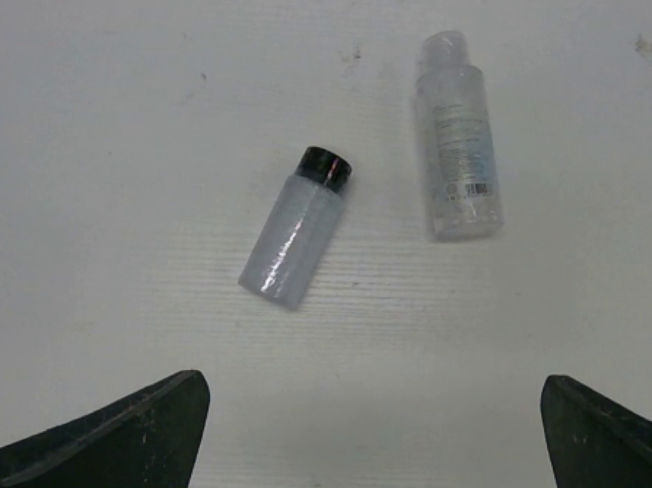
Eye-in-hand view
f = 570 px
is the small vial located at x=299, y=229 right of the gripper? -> No.
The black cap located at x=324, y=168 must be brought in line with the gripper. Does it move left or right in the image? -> Right.
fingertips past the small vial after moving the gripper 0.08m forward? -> No.
